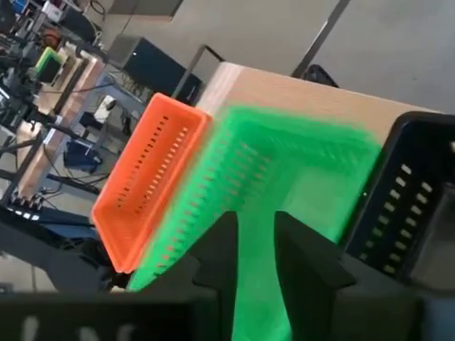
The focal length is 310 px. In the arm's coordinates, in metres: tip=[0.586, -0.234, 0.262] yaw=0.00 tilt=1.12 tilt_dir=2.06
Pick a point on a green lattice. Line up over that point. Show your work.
Green lattice: at (248, 170)
Going straight down, the gripper lands at: (377, 271)
Offset right in the image ≈ -0.084 m
Offset up in the image ≈ 0.099 m
Image right, in the arm's axes = (cos(yaw), sin(yaw)) = (cos(0.00), sin(0.00)) = (1.000, 0.000)
Image up, in the arm's axes = (-sin(yaw), cos(yaw)) = (0.000, 1.000)
Move = offset right · image right + offset up · image up = -0.084 · (1.000, 0.000) + 0.099 · (0.000, 1.000) = (-0.084, 0.099) m
Goal = tip + move = (0.586, -0.234) + (-0.084, 0.099) = (0.502, -0.135) m
Length of the move = √((-0.084)² + 0.099²) = 0.130 m
Lined up before moving (within 0.02 m)? 0.130 ≥ 0.02, so no
